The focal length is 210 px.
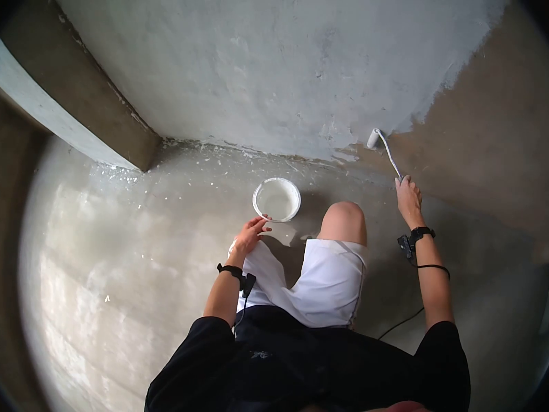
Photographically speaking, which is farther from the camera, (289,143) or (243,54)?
(289,143)

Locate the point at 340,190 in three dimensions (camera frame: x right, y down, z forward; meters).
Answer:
(0.332, -0.079, 1.017)

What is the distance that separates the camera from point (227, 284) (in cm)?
49.5

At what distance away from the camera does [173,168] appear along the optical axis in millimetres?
1022

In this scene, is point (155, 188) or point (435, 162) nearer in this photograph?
point (435, 162)

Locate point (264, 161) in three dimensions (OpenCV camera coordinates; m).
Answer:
(-0.049, -0.217, 1.020)

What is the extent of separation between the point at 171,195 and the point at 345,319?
93.4 centimetres

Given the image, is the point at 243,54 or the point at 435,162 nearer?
the point at 243,54

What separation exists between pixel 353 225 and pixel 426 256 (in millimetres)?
224

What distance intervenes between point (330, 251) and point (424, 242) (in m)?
0.262

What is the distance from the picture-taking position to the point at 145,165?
100.4cm

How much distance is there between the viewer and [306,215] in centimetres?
98.7

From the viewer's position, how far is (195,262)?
0.883 meters

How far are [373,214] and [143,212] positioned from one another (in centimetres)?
118.3

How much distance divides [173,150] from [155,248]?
54.3 centimetres

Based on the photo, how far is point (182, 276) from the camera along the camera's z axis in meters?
0.861

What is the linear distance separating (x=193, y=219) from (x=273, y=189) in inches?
16.20

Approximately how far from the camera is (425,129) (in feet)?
1.754

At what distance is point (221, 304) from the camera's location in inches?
17.00

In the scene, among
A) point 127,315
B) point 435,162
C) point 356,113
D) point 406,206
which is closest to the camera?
point 406,206

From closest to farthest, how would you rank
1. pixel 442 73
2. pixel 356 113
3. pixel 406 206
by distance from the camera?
pixel 442 73 < pixel 406 206 < pixel 356 113

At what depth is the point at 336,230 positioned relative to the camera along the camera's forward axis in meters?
0.457

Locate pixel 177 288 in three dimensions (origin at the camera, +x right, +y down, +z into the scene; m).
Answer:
(-0.447, 0.380, 0.846)
